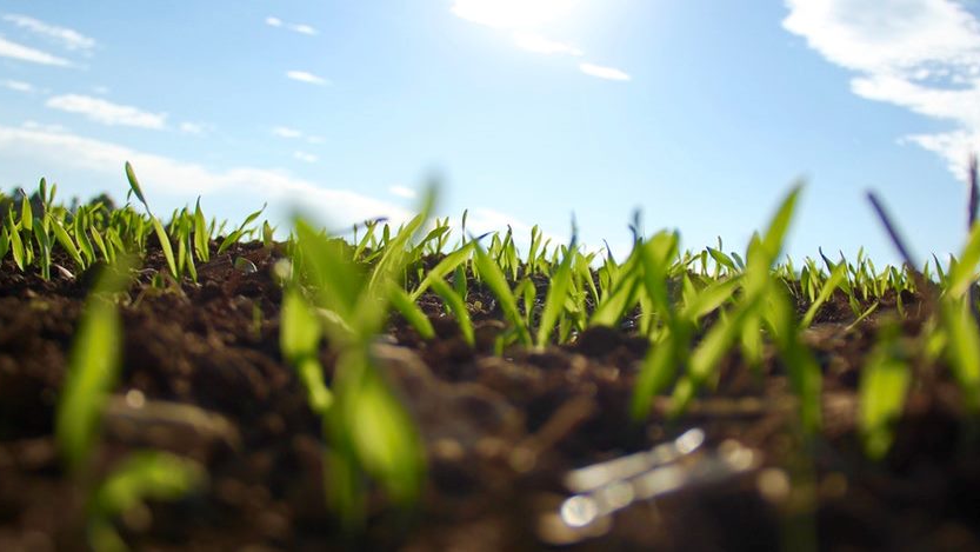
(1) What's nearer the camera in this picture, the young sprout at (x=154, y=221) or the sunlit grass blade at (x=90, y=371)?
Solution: the sunlit grass blade
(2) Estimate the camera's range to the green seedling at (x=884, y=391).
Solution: 33.9 cm
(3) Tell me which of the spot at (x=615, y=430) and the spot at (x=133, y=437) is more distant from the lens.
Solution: the spot at (x=615, y=430)
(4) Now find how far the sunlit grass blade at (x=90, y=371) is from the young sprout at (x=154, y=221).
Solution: 42.0 cm
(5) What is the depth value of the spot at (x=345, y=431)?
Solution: 31.0 cm
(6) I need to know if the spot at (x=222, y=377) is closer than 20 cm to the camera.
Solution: no
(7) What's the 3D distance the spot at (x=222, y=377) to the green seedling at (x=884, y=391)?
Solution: 20.7 cm
